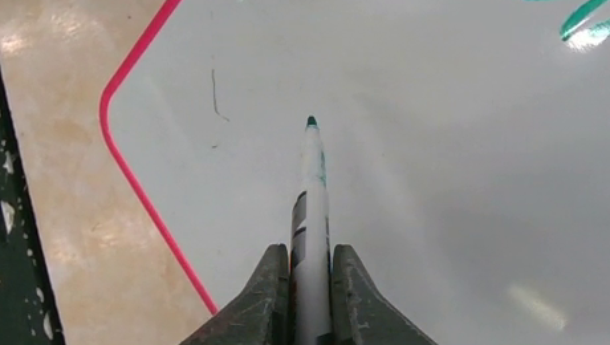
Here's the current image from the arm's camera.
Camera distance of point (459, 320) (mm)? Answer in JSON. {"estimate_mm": 208}
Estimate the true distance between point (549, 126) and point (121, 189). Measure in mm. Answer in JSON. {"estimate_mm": 241}
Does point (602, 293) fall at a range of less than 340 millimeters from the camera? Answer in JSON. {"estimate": true}
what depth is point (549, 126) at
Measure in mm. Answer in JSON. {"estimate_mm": 168}
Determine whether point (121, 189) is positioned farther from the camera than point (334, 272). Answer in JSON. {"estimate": true}
